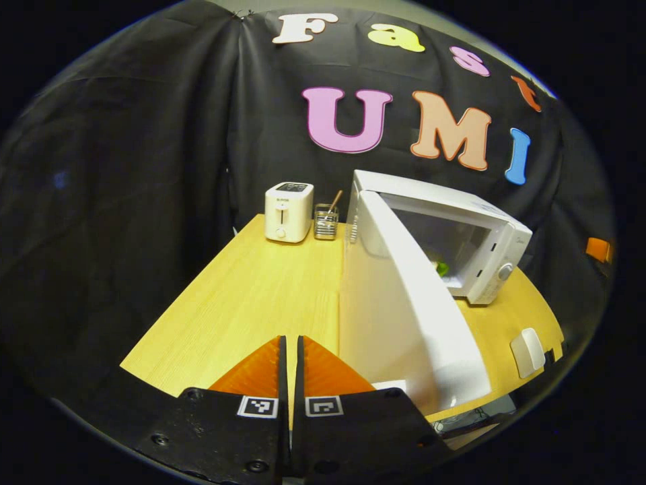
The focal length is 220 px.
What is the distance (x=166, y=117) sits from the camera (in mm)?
346

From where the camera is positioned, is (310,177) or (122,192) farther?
(310,177)

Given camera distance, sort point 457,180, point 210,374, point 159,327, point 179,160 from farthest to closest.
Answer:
point 457,180
point 179,160
point 159,327
point 210,374

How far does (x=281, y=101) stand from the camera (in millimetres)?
646

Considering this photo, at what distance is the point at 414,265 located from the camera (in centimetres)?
13.9

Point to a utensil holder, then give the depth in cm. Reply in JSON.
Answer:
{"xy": [325, 221], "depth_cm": 66.2}

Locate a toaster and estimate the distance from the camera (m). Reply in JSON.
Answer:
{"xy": [288, 211], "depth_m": 0.576}

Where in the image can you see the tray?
(527, 351)

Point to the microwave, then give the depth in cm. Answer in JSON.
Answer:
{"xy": [468, 222], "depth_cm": 33.6}

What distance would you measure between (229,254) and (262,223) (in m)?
0.257

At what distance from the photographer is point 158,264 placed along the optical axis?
1.349ft

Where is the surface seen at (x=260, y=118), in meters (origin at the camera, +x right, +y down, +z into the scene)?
(-0.220, -0.549, 0.675)

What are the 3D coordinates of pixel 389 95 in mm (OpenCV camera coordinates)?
(256, -573, 556)

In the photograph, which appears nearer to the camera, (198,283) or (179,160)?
(198,283)

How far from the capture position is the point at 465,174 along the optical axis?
63.9 centimetres

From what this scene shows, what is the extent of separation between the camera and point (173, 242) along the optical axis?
1.525 ft

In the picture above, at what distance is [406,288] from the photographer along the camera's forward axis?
0.118 meters

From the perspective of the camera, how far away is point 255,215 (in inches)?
33.35

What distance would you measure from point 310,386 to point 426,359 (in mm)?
54

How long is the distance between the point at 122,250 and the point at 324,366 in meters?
0.465

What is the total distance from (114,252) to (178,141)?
0.372 m
